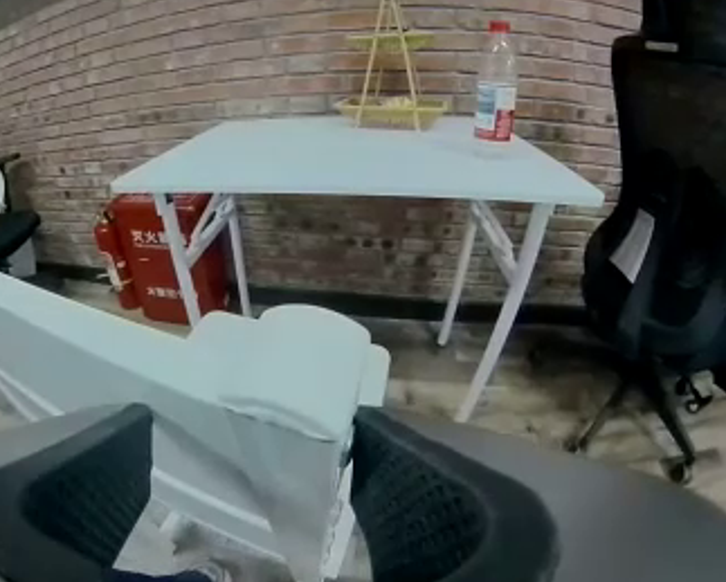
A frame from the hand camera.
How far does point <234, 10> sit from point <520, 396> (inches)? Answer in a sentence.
The 3D distance between point <520, 396> and point <234, 10> comes to 58.2 inches.
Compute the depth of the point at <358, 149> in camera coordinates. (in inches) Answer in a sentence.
Along the camera's viewing axis, the point at <358, 149> is 24.2 inches out.
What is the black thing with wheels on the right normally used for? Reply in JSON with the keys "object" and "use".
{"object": "office chair", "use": "sitting, usually at a desk"}
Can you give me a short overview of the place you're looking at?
I'm in an indoor room with a brick-patterned wall, where a white table holds a plastic bottle and a tiered yellowish rack. Red fire-fighting equipment stands on the floor to the left, and a black office chair is on the right. My gripper's dark fingers are in the foreground, around a white object.
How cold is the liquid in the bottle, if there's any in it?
Can't tell from a photo.
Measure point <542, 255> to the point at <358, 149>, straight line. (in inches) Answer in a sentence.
The real-world distance between point <542, 255> and the point at <358, 149> is approximately 35.2 inches.
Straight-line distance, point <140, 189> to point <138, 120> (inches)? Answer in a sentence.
Measured in 3D, the distance from point <140, 189> to point <138, 120> is 28.9 inches.
